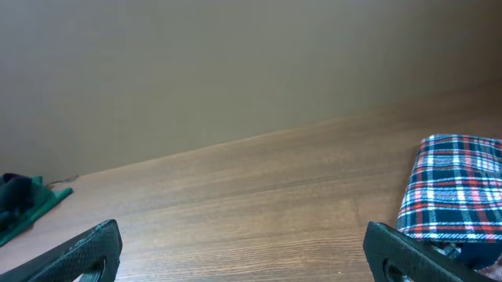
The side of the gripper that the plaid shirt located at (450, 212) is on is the right.
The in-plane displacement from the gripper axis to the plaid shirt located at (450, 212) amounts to 20.1 cm right and 9.9 cm down.
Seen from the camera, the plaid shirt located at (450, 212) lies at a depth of 25.1 cm.
